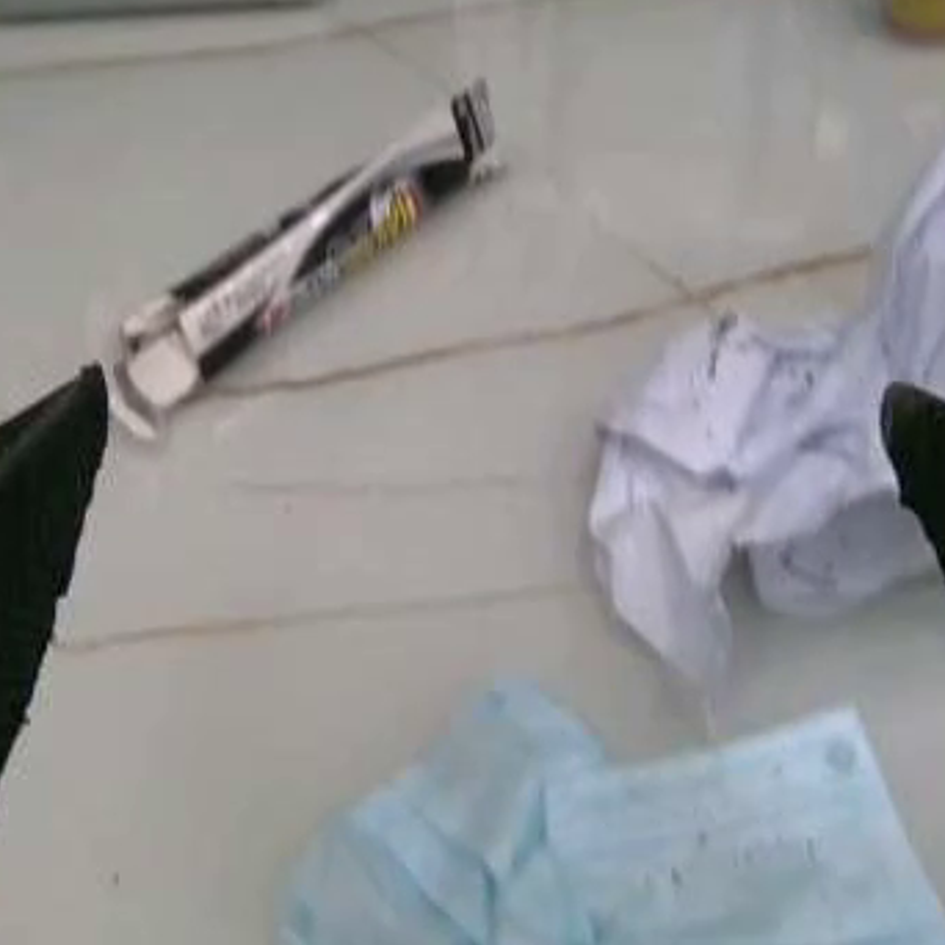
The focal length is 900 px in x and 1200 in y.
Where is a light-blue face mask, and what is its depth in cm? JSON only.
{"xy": [512, 863], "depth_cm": 21.2}
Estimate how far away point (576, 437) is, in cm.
31.6
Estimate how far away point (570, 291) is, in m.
0.370
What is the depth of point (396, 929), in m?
0.208
